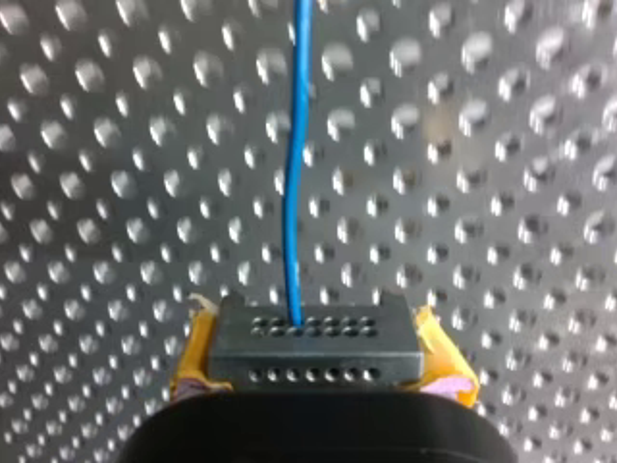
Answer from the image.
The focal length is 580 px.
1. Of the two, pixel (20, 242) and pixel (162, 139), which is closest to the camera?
pixel (162, 139)
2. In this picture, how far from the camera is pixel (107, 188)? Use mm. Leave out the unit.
210
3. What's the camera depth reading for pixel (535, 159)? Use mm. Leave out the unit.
179
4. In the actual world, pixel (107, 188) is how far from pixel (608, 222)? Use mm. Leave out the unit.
170
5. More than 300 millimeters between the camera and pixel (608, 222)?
No
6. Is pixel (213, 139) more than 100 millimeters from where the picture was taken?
Yes
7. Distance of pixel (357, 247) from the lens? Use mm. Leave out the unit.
206
